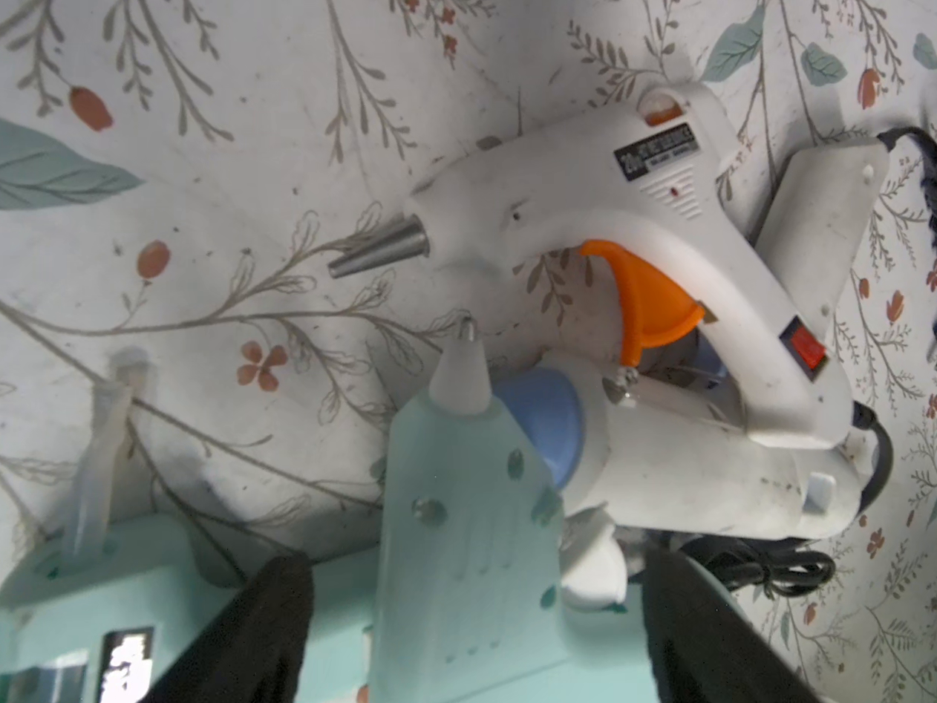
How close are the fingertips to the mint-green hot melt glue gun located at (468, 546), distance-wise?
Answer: Right now, the mint-green hot melt glue gun located at (468, 546) is 0.6 cm from the gripper tips.
